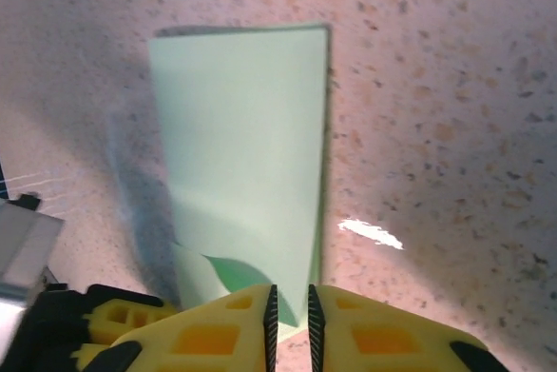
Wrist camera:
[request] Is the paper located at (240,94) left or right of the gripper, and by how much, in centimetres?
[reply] 1.8 cm to the left
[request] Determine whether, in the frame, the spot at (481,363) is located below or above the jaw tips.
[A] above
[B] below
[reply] [B]
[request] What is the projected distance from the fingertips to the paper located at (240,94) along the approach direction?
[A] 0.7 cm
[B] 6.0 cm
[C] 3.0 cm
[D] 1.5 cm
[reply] [B]
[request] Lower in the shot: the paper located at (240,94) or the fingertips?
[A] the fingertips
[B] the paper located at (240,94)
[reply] [A]
